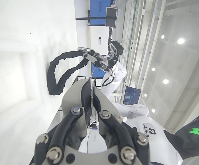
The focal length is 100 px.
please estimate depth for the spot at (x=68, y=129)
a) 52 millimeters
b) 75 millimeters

b) 75 millimeters

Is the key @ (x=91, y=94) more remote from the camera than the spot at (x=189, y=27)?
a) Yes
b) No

b) No

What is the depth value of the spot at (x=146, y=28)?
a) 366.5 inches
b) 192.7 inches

b) 192.7 inches

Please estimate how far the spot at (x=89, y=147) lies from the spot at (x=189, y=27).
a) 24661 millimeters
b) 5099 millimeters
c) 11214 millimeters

b) 5099 millimeters

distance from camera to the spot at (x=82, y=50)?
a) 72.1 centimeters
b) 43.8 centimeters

b) 43.8 centimeters

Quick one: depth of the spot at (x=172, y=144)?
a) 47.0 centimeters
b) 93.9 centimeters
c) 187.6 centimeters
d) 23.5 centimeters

a) 47.0 centimeters

